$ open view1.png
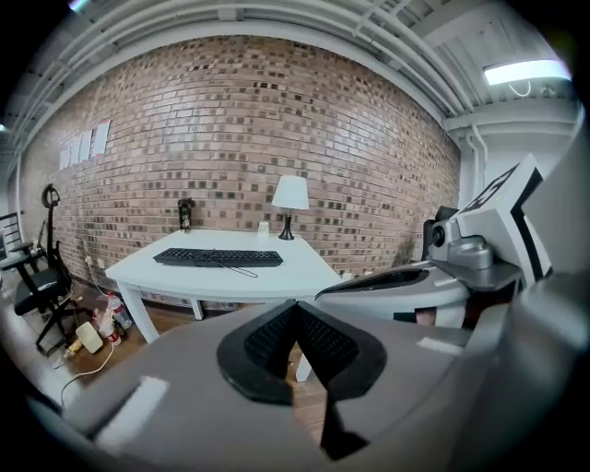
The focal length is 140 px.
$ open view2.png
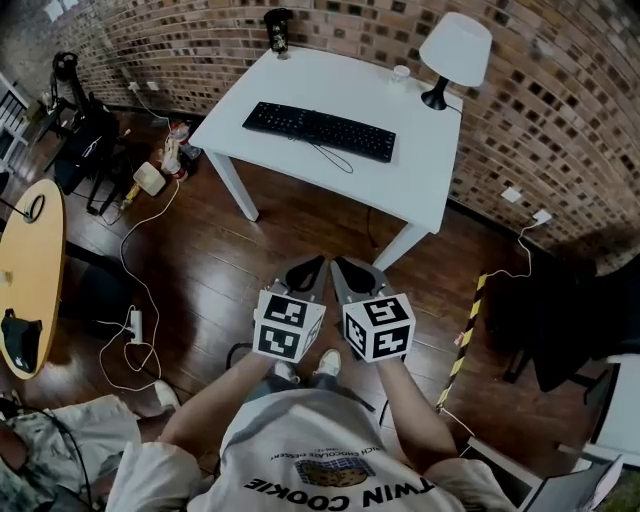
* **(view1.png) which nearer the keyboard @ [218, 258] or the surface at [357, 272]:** The keyboard @ [218, 258]
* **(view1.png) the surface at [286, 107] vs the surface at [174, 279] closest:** The surface at [174, 279]
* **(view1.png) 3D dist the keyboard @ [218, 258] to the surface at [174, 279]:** 15.1 cm
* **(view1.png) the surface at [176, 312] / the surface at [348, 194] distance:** 175.7 cm
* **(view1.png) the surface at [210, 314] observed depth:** 98.8 cm
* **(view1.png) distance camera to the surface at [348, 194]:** 98.8 cm
